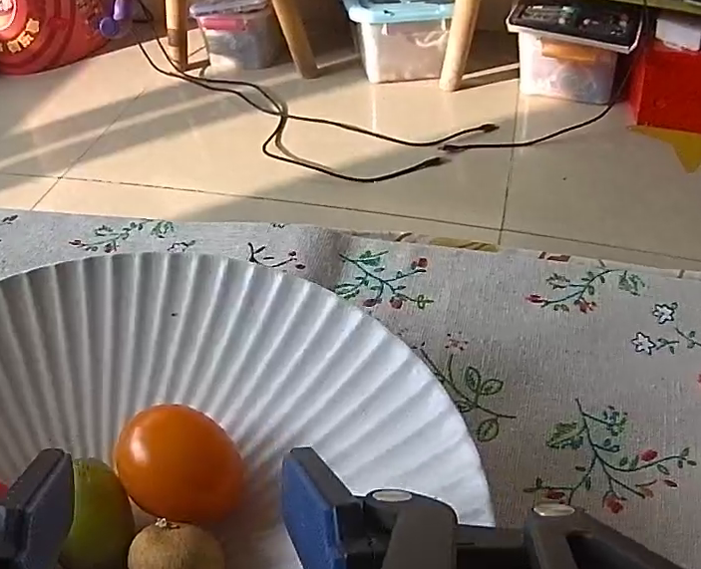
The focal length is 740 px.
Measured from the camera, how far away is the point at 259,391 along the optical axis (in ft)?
0.701

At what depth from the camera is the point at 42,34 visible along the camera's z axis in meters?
1.156

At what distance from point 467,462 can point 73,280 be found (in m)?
0.139

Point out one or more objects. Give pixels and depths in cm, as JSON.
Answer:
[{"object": "orange fruit", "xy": [179, 463], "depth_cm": 18.2}, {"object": "green fruit", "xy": [96, 517], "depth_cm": 17.8}, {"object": "white ribbed plate", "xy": [182, 334], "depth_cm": 22.4}]

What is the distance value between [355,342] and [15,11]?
46.19 inches

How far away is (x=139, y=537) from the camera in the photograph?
0.577 ft

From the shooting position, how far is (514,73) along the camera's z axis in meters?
1.065

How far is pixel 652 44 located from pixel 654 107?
0.087 meters

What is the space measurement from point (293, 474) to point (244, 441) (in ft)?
0.274

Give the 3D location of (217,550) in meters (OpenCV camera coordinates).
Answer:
(-0.031, 0.067, 0.176)

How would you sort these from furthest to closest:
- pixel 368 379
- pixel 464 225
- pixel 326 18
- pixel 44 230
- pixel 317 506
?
pixel 326 18, pixel 464 225, pixel 44 230, pixel 368 379, pixel 317 506

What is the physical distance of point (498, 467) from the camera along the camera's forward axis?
0.718 feet

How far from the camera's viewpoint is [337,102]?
1046 millimetres

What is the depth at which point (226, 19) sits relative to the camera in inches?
42.04

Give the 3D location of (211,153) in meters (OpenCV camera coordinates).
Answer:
(-0.180, -0.173, 0.961)

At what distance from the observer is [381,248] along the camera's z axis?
289mm

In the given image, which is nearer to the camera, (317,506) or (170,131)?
(317,506)

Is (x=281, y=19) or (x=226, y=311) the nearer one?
(x=226, y=311)
